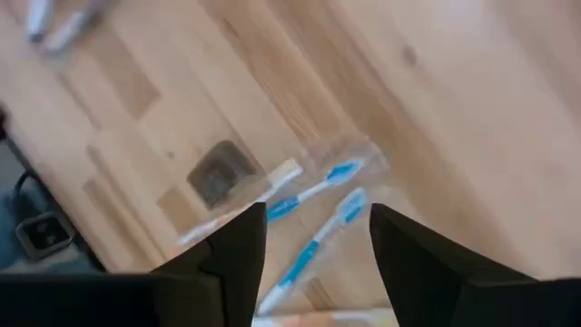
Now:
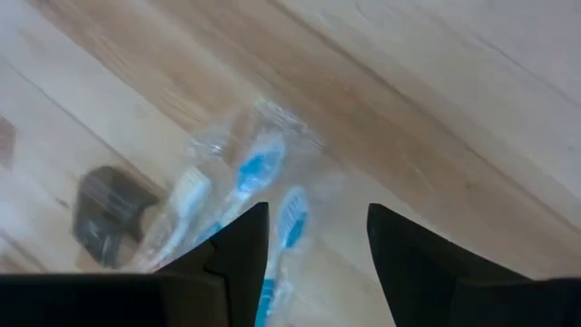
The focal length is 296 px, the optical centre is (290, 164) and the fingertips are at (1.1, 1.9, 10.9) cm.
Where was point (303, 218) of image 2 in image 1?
[361, 206]
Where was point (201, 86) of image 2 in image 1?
[319, 114]
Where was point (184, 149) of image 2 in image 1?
[291, 147]
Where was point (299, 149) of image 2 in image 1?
[371, 168]
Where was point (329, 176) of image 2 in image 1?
[380, 187]
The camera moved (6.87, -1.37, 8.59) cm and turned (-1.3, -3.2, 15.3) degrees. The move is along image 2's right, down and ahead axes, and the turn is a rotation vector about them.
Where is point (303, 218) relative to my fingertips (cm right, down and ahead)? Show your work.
In image 1: (361, 206)
Lens distortion: small
With the camera's turn undone = (361, 206) rotated by (1.3, 3.2, -15.3) degrees = (386, 177)
Parallax in x = 386 − 303 = 83 px
Pixels from centre = 386 − 290 = 96 px
Depth = (focal length × move right − pixels from centre × move ahead) ÷ parallax = (296 × 6.87 − 96 × 8.59) ÷ 83 = (2033.52 − 824.64) ÷ 83 = 1208.88 ÷ 83 = 14.6 cm
Right of the camera = (x − centre x) × depth ÷ focal length = (303 − 290) × 14.6 ÷ 296 = 0.6 cm
Down from the camera = (y − centre y) × depth ÷ focal length = (218 − 164) × 14.6 ÷ 296 = 2.7 cm
From the fingertips = (right, down, depth) − fingertips = (0.6, 2.7, 14.6) − (1.1, 1.9, 10.9) = (-0.5, 0.8, 3.7) cm
Between the fingers? no
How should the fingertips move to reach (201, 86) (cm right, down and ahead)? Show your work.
In image 1: (319, 114)
Lens distortion: small
With the camera's turn undone = (319, 114) rotated by (1.3, 3.2, -15.3) degrees = (320, 99)
Parallax in x = 320 − 201 = 119 px
Pixels from centre = 320 − 290 = 30 px
Depth = (focal length × move right − pixels from centre × move ahead) ÷ parallax = (296 × 6.87 − 30 × 8.59) ÷ 119 = (2033.52 − 257.7) ÷ 119 = 1775.82 ÷ 119 = 14.9 cm
Right of the camera = (x − centre x) × depth ÷ focal length = (201 − 290) × 14.9 ÷ 296 = -4.5 cm
Down from the camera = (y − centre y) × depth ÷ focal length = (86 − 164) × 14.9 ÷ 296 = -3.9 cm
From the fingertips = (right, down, depth) − fingertips = (-4.5, -3.9, 14.9) − (1.1, 1.9, 10.9) = (-5.6, -5.8, 4.0) cm
Between the fingers? no
